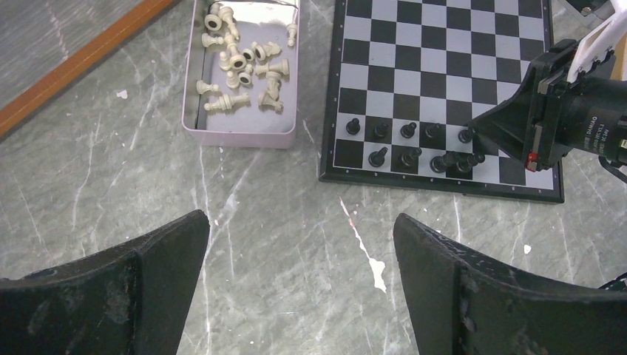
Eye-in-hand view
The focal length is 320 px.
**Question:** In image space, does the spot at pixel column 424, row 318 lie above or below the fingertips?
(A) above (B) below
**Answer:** B

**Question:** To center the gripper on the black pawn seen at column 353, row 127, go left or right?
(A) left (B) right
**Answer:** B

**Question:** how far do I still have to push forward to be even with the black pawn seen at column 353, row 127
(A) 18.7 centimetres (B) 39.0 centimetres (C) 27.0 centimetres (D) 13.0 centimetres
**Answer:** A

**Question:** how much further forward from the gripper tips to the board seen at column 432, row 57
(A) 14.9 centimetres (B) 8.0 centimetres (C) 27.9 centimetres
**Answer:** C

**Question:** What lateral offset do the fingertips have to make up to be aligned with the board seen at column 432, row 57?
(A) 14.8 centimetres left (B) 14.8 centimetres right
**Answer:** B

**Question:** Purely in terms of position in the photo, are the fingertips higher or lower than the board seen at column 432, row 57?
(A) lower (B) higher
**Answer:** A

